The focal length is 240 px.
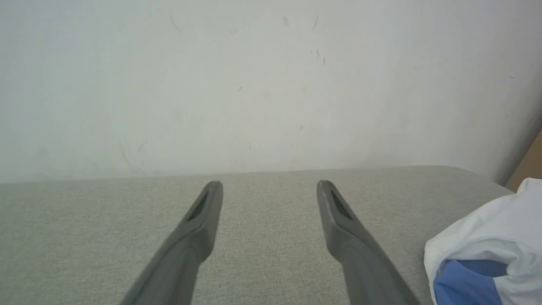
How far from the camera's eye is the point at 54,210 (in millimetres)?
291

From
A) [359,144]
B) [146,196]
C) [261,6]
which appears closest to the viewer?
[146,196]

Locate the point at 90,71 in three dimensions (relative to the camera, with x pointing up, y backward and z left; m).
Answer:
(0.144, -0.428, 0.322)

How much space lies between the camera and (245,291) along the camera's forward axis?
0.684ft

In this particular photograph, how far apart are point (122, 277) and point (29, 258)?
100 mm

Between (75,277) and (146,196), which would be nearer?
(75,277)

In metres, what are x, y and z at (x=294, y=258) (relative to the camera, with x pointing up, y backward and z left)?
(-0.110, -0.246, -0.024)

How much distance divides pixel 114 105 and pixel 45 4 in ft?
0.602

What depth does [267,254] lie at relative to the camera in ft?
0.813

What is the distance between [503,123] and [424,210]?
746 millimetres

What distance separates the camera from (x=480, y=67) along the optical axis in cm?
64.7

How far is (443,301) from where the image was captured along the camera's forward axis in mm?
197

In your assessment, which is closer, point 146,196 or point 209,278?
point 209,278

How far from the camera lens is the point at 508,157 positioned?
880mm

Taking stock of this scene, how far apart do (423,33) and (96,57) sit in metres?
0.697

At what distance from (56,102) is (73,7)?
6.68 inches

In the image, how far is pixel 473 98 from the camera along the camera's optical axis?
0.691 meters

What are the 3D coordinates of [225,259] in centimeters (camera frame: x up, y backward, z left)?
(-10.6, -23.8, 4.5)

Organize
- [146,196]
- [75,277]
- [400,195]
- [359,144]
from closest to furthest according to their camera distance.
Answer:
[75,277] → [146,196] → [400,195] → [359,144]

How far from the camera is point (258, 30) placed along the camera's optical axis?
0.465 m

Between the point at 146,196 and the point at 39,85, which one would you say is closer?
the point at 146,196

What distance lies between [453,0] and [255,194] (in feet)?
2.141

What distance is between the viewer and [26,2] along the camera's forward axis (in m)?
0.361
